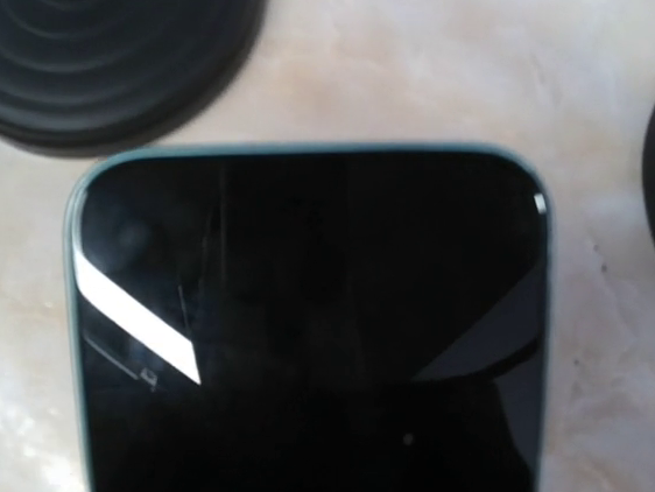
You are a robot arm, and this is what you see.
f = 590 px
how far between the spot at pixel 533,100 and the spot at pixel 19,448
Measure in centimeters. 19.1 centimeters
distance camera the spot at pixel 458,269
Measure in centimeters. 8.6 centimeters
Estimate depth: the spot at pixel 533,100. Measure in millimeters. 185 millimeters
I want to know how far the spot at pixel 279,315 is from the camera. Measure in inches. 3.4 inches
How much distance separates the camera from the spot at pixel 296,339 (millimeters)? 86 millimeters
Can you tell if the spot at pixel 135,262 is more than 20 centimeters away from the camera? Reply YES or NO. NO
